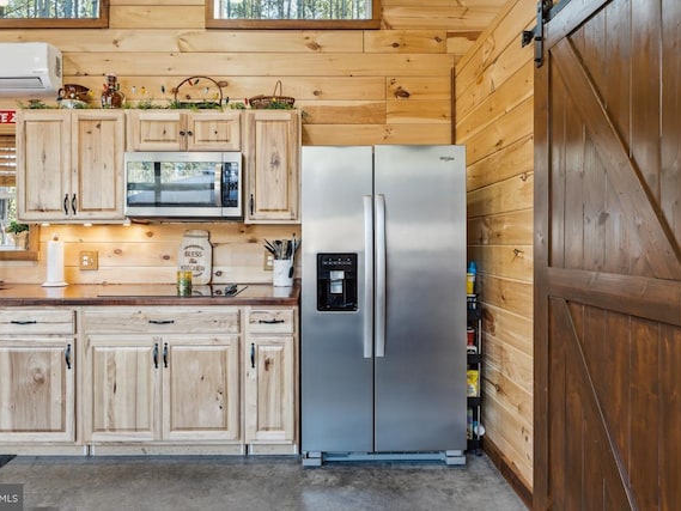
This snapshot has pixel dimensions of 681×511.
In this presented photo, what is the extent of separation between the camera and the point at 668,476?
4.29 feet

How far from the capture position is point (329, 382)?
2.44 m

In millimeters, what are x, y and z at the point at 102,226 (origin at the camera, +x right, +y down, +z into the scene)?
(-1636, -197, 3072)

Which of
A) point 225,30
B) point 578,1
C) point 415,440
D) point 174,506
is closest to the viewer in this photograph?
point 578,1

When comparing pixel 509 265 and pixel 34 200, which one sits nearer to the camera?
pixel 509 265

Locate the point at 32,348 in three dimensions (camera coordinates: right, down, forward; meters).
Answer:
(-1.67, 0.51, 2.41)

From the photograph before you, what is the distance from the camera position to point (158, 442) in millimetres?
2453

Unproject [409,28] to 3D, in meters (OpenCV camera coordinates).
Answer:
(0.48, -1.59, 3.22)

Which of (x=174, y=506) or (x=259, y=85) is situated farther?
(x=259, y=85)

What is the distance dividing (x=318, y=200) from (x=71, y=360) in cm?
160

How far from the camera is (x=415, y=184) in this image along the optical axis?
7.96 feet

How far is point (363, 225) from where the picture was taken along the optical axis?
242 cm

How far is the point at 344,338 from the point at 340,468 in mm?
701

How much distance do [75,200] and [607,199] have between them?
2.82 m

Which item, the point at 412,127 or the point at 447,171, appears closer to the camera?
the point at 447,171

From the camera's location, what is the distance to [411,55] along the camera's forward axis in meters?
3.22

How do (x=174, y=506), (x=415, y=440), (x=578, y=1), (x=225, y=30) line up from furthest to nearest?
(x=225, y=30) > (x=415, y=440) > (x=174, y=506) > (x=578, y=1)

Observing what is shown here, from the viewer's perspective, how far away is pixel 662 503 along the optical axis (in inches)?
52.4

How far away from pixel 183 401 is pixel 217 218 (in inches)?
42.6

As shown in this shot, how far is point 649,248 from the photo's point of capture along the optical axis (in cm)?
136

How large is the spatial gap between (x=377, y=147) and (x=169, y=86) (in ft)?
5.49

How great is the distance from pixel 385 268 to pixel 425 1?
2049mm

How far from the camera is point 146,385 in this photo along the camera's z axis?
2439 millimetres
